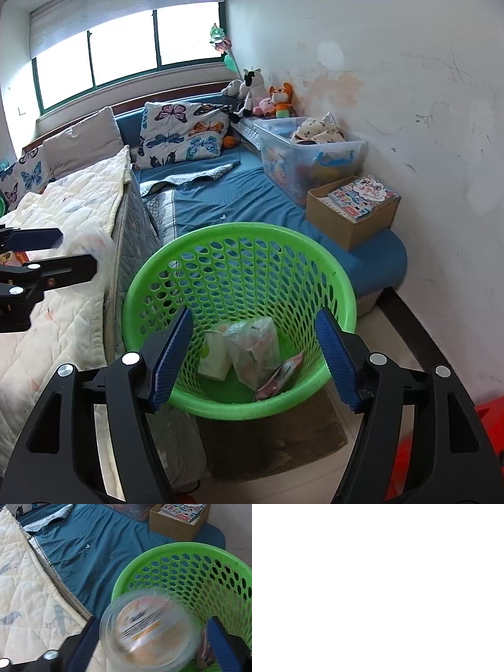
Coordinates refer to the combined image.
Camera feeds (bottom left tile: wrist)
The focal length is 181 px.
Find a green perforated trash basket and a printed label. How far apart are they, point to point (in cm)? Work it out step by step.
Green perforated trash basket: pixel (238, 578), depth ≈ 34.1 cm
Printed label: pixel (150, 636), depth ≈ 11.9 cm
Gap in the image plane ≈ 18.1 cm
Depth gap = 34.1 - 11.9 = 22.2 cm
Total distance = √(gap in the image plane² + depth gap²) = √(18.1² + 22.2²) = 28.6 cm
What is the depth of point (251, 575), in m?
0.308
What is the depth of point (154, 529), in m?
0.795
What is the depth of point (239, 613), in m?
0.342
